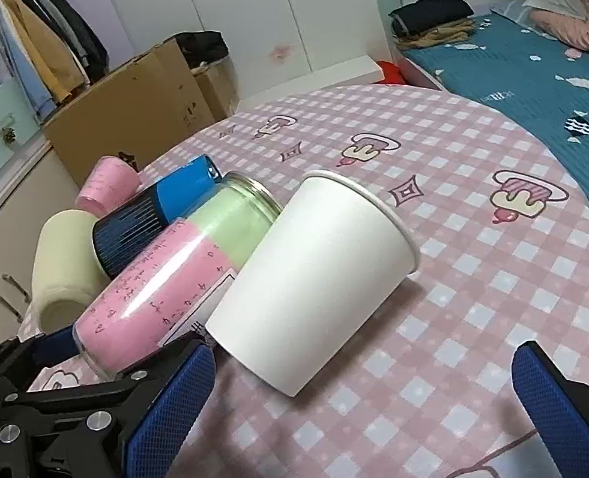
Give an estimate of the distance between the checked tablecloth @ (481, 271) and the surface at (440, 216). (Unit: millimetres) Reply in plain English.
Straight-line distance, the checked tablecloth @ (481, 271) to the surface at (440, 216): 52 mm.
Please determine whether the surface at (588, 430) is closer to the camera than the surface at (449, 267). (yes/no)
yes
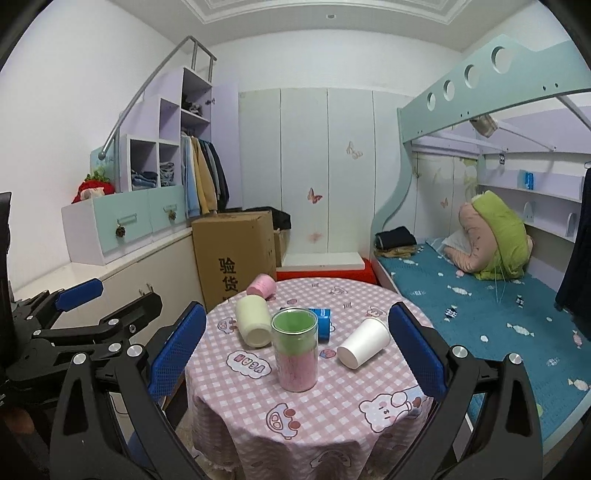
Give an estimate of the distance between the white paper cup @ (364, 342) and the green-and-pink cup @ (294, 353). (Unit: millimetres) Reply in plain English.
Straight-line distance, the white paper cup @ (364, 342) to the green-and-pink cup @ (294, 353): 138 mm.
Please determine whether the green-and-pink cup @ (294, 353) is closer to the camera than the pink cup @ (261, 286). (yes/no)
yes
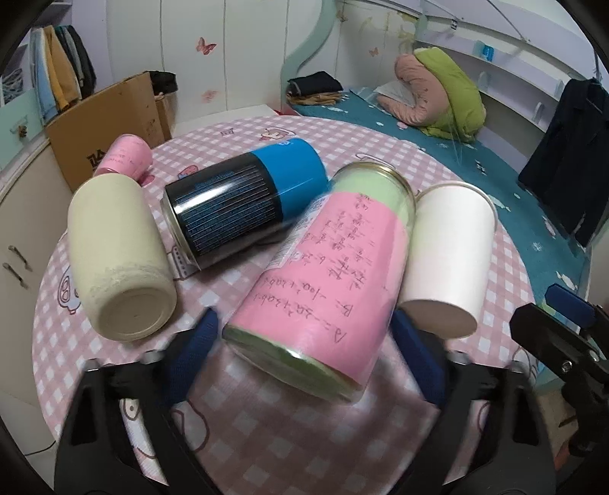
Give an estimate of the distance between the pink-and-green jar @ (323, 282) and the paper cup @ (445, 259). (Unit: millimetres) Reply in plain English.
Straight-line distance, the pink-and-green jar @ (323, 282) to the paper cup @ (445, 259): 71 mm.
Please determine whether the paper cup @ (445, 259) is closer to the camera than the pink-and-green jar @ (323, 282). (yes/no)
no
